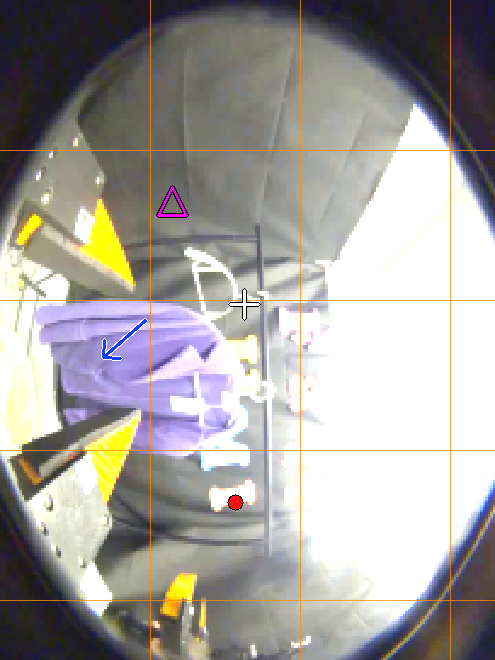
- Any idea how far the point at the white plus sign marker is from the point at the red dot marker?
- The straight-line distance between the point at the white plus sign marker and the point at the red dot marker is 125.7 cm.
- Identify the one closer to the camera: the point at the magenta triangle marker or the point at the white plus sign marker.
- Out of the point at the magenta triangle marker and the point at the white plus sign marker, closest to the camera is the point at the magenta triangle marker.
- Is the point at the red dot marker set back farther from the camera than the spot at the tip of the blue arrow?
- Yes
